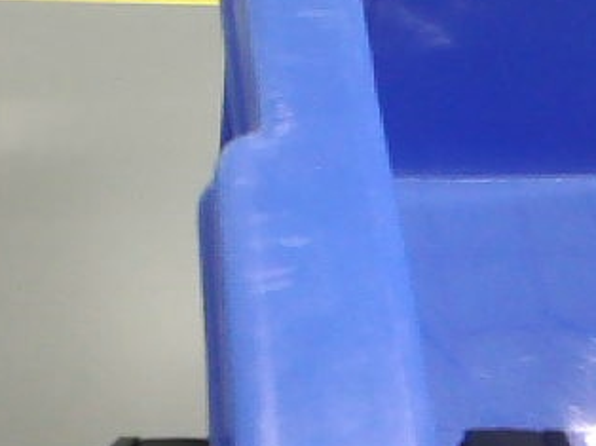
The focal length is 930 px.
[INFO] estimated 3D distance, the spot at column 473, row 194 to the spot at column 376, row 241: 22.6 cm
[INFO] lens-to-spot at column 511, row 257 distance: 32.1 cm
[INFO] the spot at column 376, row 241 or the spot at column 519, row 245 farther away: the spot at column 519, row 245
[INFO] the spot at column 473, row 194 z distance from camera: 33.5 cm
